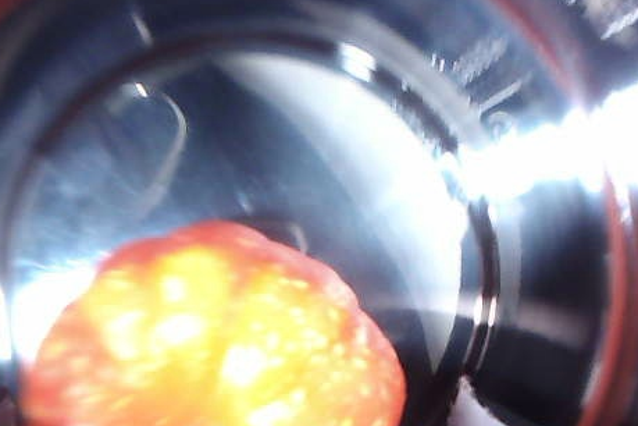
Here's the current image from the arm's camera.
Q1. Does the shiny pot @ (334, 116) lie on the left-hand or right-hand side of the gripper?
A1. It's right for the shiny pot @ (334, 116).

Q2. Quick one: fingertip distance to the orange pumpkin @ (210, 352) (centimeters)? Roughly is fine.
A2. roughly 3 cm

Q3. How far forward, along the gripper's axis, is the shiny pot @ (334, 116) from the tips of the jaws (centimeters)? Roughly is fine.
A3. Approx. 3 cm.

